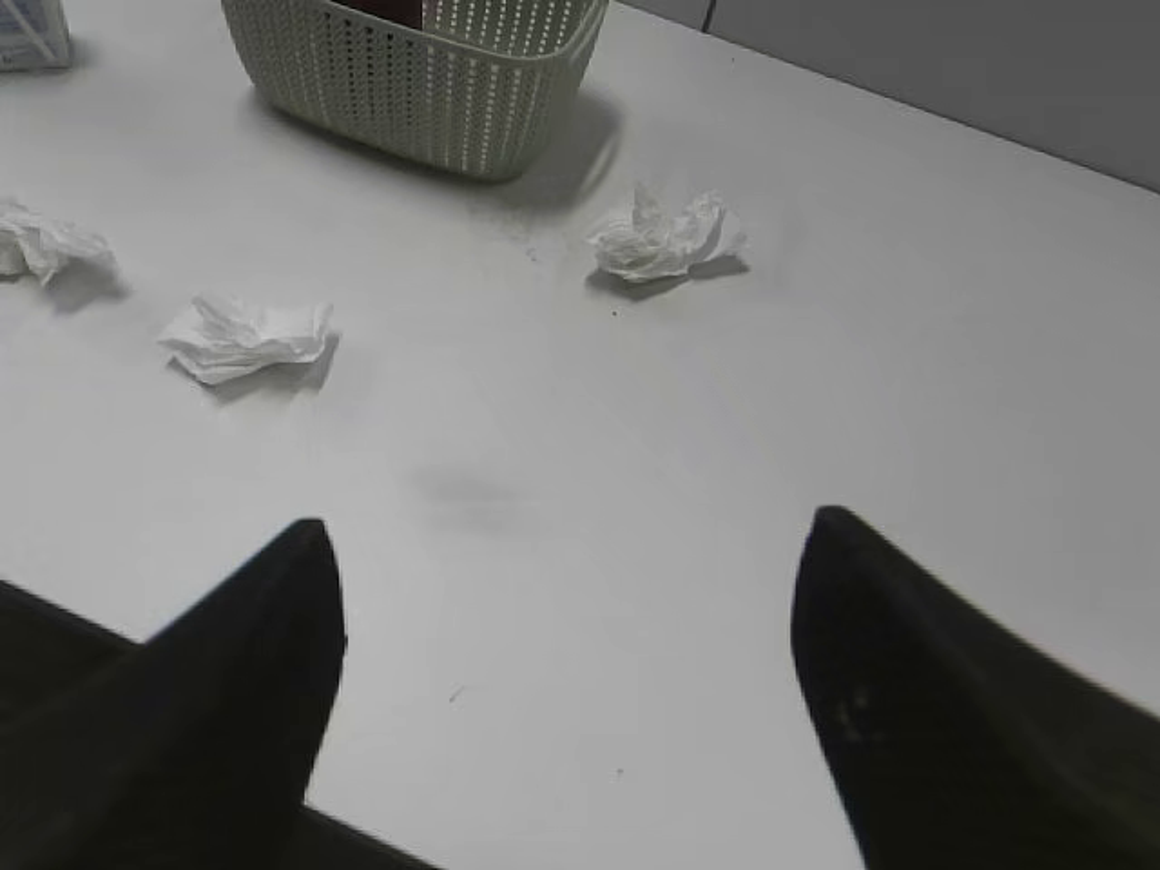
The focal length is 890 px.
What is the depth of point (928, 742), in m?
0.085
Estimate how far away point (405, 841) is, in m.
0.309
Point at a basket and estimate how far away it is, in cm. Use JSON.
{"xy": [464, 95], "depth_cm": 46.5}
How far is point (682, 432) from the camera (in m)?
0.437
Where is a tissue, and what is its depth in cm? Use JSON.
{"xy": [223, 339], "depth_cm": 40.3}
